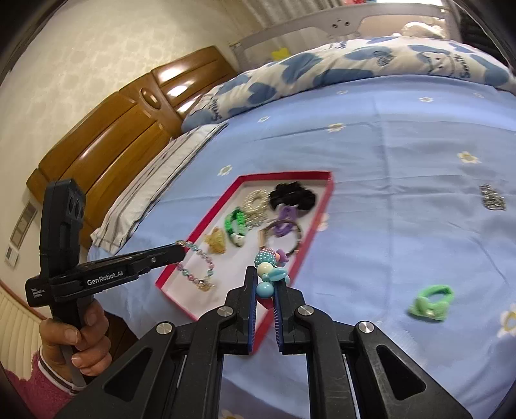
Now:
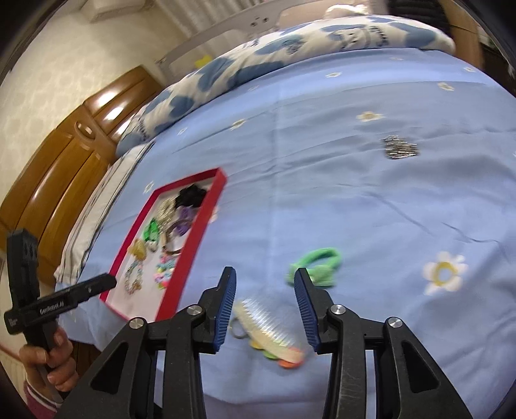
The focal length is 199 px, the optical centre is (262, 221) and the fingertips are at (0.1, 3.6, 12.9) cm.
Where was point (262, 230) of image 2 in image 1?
[382, 254]
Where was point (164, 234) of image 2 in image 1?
[263, 231]
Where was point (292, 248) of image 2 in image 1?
[413, 278]
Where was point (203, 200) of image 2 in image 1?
[315, 204]
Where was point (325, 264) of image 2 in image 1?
[443, 301]
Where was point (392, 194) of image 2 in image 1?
[488, 244]
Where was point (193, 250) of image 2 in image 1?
[301, 258]
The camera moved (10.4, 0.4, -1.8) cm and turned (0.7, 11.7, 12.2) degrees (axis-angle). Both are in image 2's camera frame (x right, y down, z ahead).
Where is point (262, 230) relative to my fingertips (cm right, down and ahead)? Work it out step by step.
Match in image 1: (382, 254)
Lens distortion: too large to triangulate
Depth: about 24.6 cm
Right of the camera = (x - centre x) * depth / focal length = (262 - 262) * 24.6 / 199 = 0.0 cm
Down from the camera = (y - centre y) * depth / focal length = (230 - 221) * 24.6 / 199 = 1.1 cm
Offset = (right, down, depth) - fingertips = (0.0, 1.1, 24.6) - (0.1, 3.6, 12.9) = (-0.1, -2.5, 11.7) cm
Would the fingertips close on that exact spot? no
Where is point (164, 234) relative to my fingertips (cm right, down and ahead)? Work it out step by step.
Match in image 1: (263, 231)
Lens distortion: too large to triangulate
Depth: about 29.6 cm
Right of the camera: about -15.8 cm
Down from the camera: about 2.1 cm
Offset = (right, down, depth) - fingertips = (-15.8, 2.1, 29.6) - (0.1, 3.6, 12.9) = (-15.9, -1.5, 16.7) cm
Would the fingertips close on that exact spot? no
